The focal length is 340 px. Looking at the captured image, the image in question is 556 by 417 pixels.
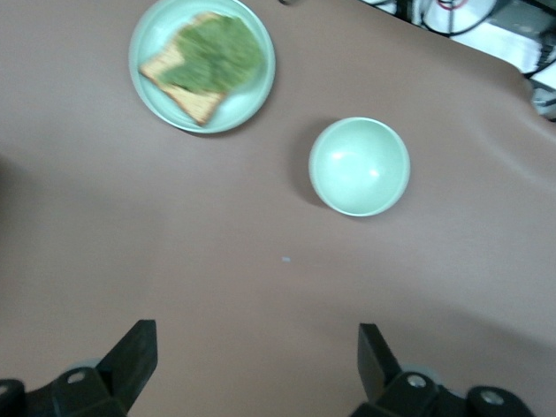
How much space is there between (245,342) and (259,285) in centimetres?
9.2

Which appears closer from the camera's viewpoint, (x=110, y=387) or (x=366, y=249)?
(x=110, y=387)

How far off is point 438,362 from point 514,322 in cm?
13.9

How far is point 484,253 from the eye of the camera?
539 mm

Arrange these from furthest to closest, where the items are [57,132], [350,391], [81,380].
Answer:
1. [350,391]
2. [57,132]
3. [81,380]

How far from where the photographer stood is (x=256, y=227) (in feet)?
1.72

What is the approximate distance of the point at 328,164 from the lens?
0.51m

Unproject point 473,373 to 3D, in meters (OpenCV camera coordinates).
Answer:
(0.316, 0.267, 0.545)

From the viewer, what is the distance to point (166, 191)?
51.5cm

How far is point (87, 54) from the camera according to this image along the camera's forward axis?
502 millimetres

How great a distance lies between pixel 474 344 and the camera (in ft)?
1.78

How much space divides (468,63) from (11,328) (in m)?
0.81

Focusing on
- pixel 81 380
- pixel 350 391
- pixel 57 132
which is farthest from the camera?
pixel 350 391

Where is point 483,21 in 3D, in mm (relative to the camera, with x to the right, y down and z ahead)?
(310, -283, 515)

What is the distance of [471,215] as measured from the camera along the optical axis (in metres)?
0.54

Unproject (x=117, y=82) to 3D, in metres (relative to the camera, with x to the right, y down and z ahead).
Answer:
(-0.238, -0.186, 0.506)

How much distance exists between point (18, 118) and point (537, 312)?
0.86 metres

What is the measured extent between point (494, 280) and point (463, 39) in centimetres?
38.0

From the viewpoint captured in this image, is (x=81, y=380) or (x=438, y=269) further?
(x=438, y=269)

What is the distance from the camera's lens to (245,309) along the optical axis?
527 millimetres

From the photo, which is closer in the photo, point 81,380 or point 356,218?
point 81,380

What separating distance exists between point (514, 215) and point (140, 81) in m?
0.61

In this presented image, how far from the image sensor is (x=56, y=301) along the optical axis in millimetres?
515
